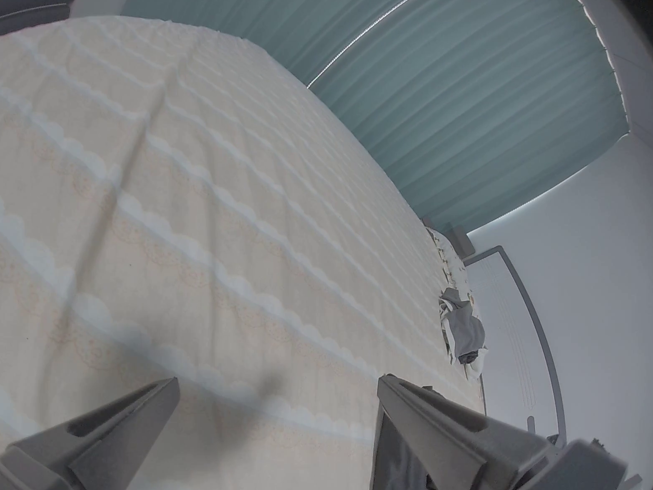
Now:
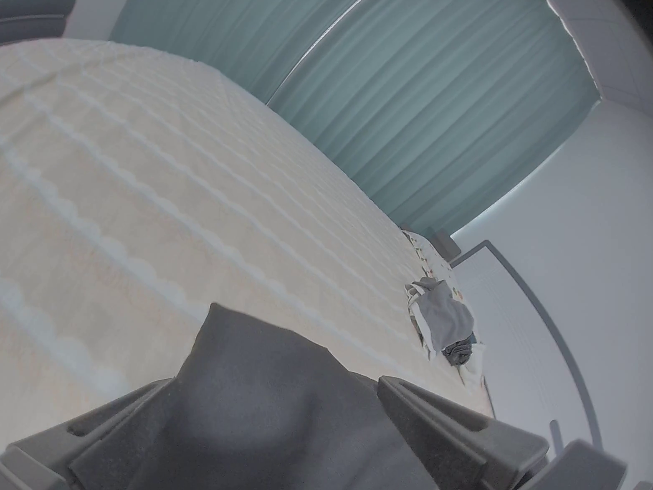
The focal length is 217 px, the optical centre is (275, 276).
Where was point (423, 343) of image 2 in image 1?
[448, 351]
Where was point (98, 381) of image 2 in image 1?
[366, 437]
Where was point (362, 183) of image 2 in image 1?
[393, 175]
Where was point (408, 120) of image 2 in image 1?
[447, 122]
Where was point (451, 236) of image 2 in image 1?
[468, 234]
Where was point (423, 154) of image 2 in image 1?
[456, 156]
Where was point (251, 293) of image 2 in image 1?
[392, 353]
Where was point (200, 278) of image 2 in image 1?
[378, 355]
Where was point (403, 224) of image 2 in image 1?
[426, 218]
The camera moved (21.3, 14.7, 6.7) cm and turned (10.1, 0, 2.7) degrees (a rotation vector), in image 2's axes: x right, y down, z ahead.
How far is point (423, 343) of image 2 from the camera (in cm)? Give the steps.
Same point in image 1: (448, 351)
Lens distortion: too large to triangulate
Depth ~ 43.0 cm
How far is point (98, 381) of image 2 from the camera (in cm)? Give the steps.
Same point in image 1: (366, 437)
Lens distortion: too large to triangulate
Depth ~ 9.5 cm
